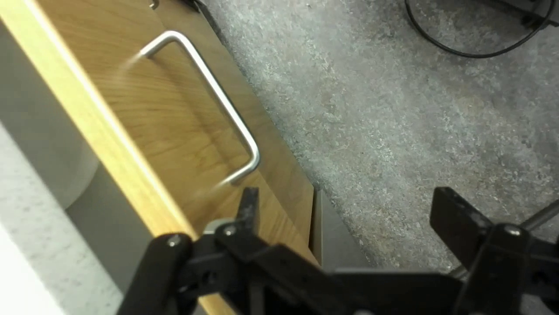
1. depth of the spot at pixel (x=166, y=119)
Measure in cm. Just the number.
19.8
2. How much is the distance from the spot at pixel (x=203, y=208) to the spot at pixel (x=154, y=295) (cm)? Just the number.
9.9
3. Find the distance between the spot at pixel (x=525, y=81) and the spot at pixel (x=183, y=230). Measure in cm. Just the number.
100.1
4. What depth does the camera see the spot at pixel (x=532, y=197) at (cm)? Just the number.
88.4
